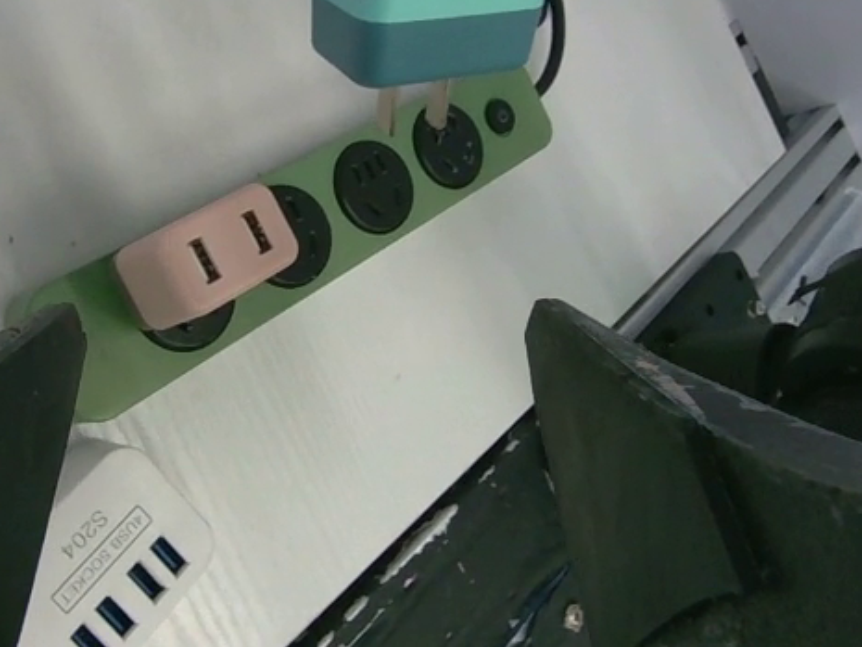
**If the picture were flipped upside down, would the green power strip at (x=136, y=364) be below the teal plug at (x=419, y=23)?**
no

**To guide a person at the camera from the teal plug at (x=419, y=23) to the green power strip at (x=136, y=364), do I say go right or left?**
left

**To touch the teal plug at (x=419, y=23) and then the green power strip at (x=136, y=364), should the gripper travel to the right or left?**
left

